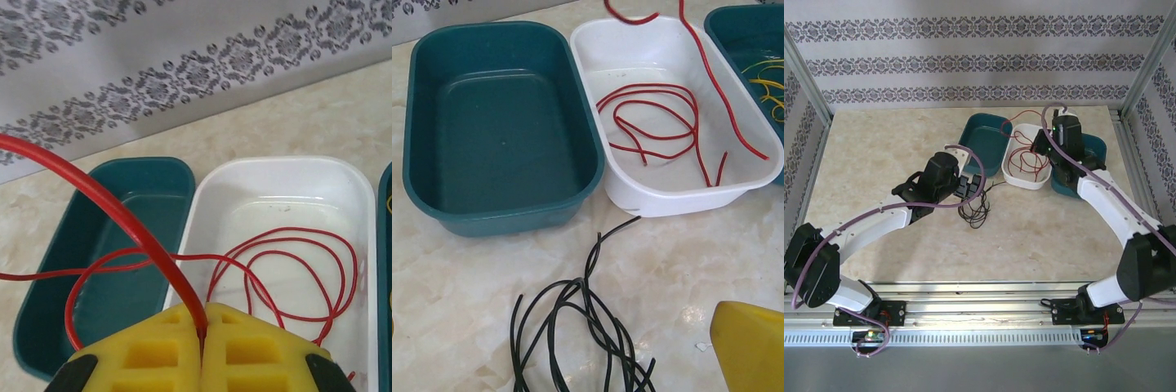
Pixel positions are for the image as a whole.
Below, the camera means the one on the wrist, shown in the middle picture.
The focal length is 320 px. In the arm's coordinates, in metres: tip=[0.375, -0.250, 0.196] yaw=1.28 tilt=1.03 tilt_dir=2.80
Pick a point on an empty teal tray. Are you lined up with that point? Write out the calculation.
Empty teal tray: at (505, 216)
Spot straight below the gripper: (534, 370)
Error right in the picture ≈ -0.026 m
Error up in the picture ≈ 0.097 m
Picture right, in the arm's axes = (cos(yaw), sin(yaw)) = (cos(1.28), sin(1.28)) = (0.287, 0.958)
Picture up, in the arm's axes = (-sin(yaw), cos(yaw)) = (-0.958, 0.287)
Move = error right × picture right + error up × picture up = -0.026 × (0.287, 0.958) + 0.097 × (-0.958, 0.287) = (-0.100, 0.003) m
Target = tip + move = (0.375, -0.250) + (-0.100, 0.003) = (0.275, -0.247) m
Length of the move = √((-0.100)² + 0.003²) = 0.100 m
Lined up (within 0.02 m)? 0.100 ≥ 0.02, so no
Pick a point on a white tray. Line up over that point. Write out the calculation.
White tray: at (676, 199)
Spot straight below the gripper: (534, 370)
Error right in the picture ≈ 0.109 m
Error up in the picture ≈ 0.116 m
Picture right, in the arm's axes = (cos(yaw), sin(yaw)) = (cos(1.28), sin(1.28)) = (0.287, 0.958)
Picture up, in the arm's axes = (-sin(yaw), cos(yaw)) = (-0.958, 0.287)
Move = error right × picture right + error up × picture up = 0.109 × (0.287, 0.958) + 0.116 × (-0.958, 0.287) = (-0.080, 0.138) m
Target = tip + move = (0.375, -0.250) + (-0.080, 0.138) = (0.295, -0.112) m
Length of the move = √((-0.080)² + 0.138²) = 0.160 m
Lined up already (within 0.02 m)? 0.160 ≥ 0.02, so no
